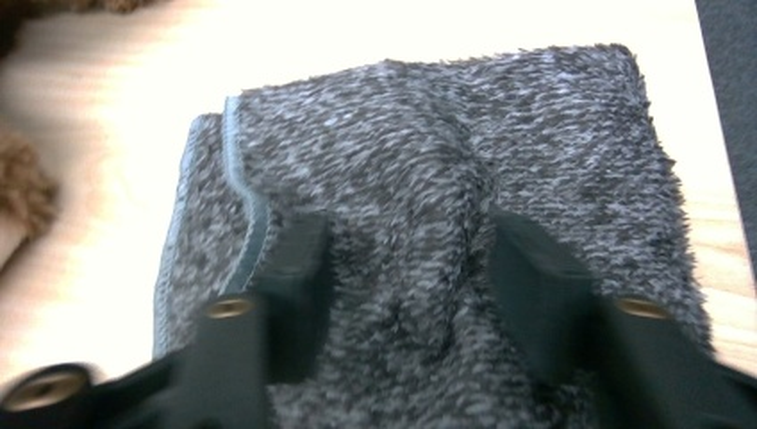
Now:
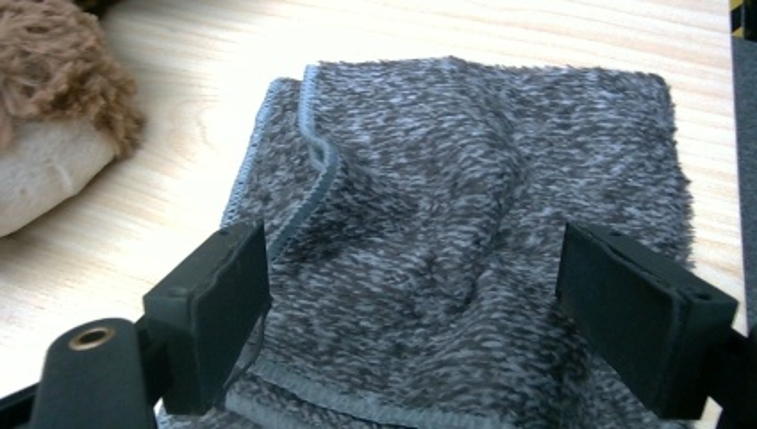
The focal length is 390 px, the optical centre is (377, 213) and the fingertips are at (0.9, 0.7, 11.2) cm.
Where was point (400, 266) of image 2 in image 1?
[362, 320]
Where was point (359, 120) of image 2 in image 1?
[294, 151]
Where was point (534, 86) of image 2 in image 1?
[485, 79]
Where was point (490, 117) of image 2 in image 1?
[438, 126]
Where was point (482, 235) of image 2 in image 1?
[449, 269]
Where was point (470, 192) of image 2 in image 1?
[428, 220]
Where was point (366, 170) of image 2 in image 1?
[310, 210]
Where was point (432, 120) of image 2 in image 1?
[374, 140]
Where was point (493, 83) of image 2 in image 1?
[439, 82]
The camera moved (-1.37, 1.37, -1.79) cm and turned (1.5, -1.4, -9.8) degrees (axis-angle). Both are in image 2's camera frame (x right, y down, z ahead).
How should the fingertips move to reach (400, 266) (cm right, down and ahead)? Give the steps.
Same point in image 1: (362, 320)
Lens distortion: small
Corrected for the turn = (362, 320) rotated by (-1.5, 1.4, 9.8) degrees = (352, 328)
Shift in y = 328 − 266 = 62 px
Pixels from centre = 328 − 213 = 115 px
Depth = (focal length × move down − pixels from centre × move ahead) ÷ shift = (390 × 1.37 − 115 × (-1.79)) ÷ 62 = (534.3 − (-205.85)) ÷ 62 = 740.15 ÷ 62 = 11.9 cm
Right of the camera = (x − centre x) × depth ÷ focal length = (400 − 377) × 11.9 ÷ 390 = 0.7 cm
Down from the camera = (y − centre y) × depth ÷ focal length = (266 − 213) × 11.9 ÷ 390 = 1.6 cm
From the fingertips = (right, down, depth) − fingertips = (0.7, 1.6, 11.9) − (0.9, 0.7, 11.2) = (-0.2, 0.9, 0.7) cm
If I closed now, would that point be between the fingertips? maybe
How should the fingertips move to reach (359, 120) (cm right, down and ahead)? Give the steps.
Same point in image 1: (294, 151)
Lens distortion: small
Corrected for the turn = (294, 151) rotated by (-1.5, 1.4, 9.8) degrees = (315, 149)
Shift in x = 315 − 359 = -44 px
Pixels from centre = 315 − 377 = -62 px
Depth = (focal length × move right − pixels from centre × move ahead) ÷ shift = (390 × (-1.37) − (-62) × (-1.79)) ÷ (-44) = (-534.3 − 110.98) ÷ (-44) = -645.28 ÷ (-44) = 14.7 cm
Right of the camera = (x − centre x) × depth ÷ focal length = (359 − 377) × 14.7 ÷ 390 = -0.7 cm
Down from the camera = (y − centre y) × depth ÷ focal length = (120 − 213) × 14.7 ÷ 390 = -3.5 cm
From the fingertips = (right, down, depth) − fingertips = (-0.7, -3.5, 14.7) − (0.9, 0.7, 11.2) = (-1.6, -4.2, 3.5) cm
If I closed now, would that point be between the fingertips? no
